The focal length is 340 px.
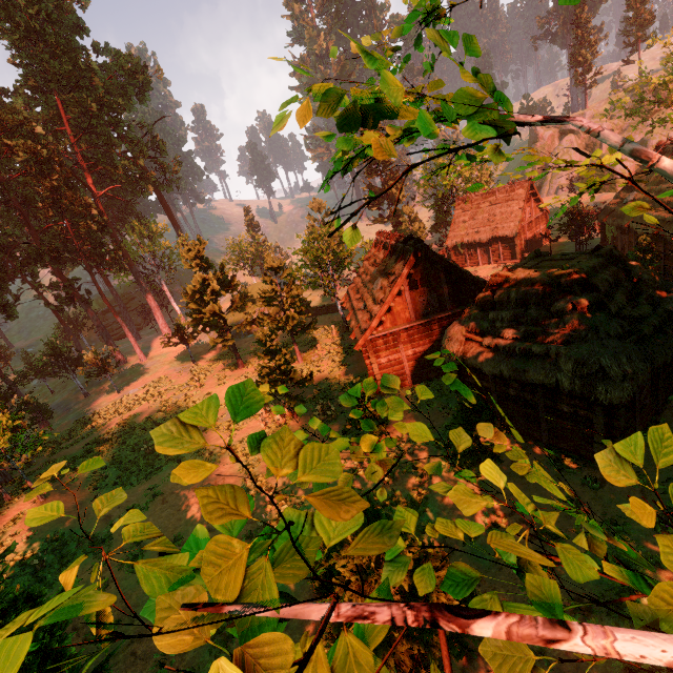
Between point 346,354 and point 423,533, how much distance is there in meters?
16.5

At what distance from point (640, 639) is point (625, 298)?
13.6 metres

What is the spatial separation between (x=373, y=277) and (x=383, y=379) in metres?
19.9

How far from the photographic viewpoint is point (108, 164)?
143ft

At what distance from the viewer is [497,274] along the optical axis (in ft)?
44.7

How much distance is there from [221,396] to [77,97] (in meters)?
39.0

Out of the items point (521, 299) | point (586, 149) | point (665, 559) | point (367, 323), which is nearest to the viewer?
point (665, 559)

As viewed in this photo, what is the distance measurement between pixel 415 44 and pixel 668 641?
215 inches

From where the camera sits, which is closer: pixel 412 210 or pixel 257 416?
pixel 257 416

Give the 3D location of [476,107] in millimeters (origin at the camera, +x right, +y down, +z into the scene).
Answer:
(1304, -2124, 3125)

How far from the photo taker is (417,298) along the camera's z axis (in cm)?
1870

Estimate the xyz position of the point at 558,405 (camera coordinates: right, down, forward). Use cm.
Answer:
(803, 249, 1216)

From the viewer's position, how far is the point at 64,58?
38438mm

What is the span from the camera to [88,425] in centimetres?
2875

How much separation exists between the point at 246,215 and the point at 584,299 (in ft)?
199

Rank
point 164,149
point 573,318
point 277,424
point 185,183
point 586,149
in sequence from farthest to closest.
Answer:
point 185,183
point 586,149
point 164,149
point 277,424
point 573,318

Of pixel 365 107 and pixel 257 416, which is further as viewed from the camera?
pixel 257 416

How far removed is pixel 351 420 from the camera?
629 inches

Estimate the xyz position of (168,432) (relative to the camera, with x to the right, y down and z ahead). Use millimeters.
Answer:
(-835, 479, 1676)

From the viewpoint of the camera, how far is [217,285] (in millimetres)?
25922

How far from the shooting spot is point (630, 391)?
10141mm

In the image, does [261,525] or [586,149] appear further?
[586,149]

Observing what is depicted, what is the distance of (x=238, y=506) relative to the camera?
1402mm
